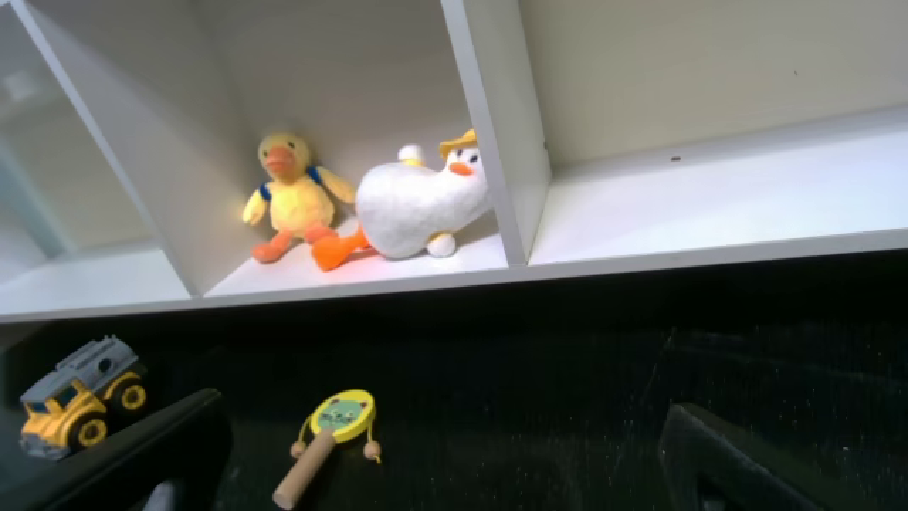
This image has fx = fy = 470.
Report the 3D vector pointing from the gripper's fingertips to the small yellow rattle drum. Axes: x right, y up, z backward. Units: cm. [-8.1, -8.6, -24.2]
